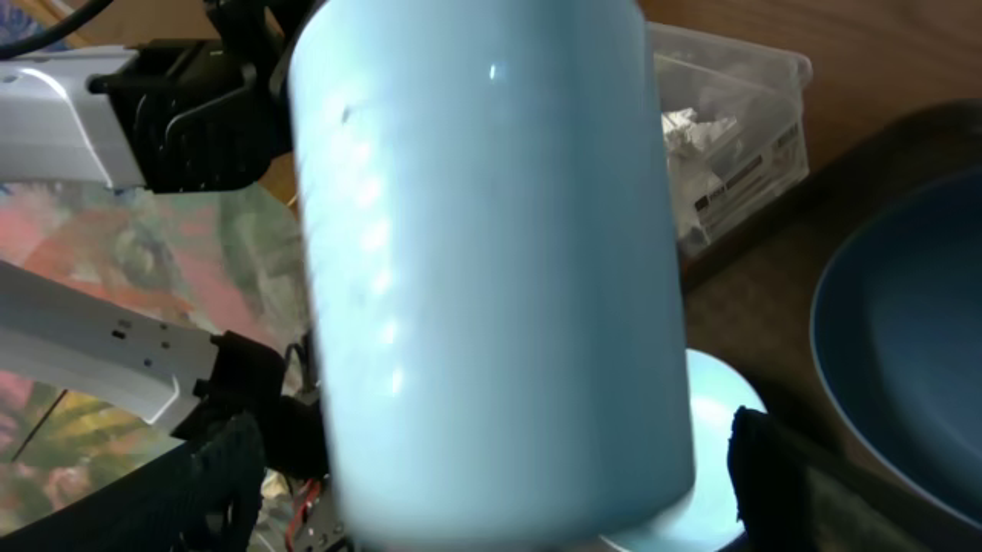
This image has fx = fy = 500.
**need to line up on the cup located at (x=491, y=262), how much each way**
1mm to the right; 46mm up.

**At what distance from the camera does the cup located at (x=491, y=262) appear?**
64mm.

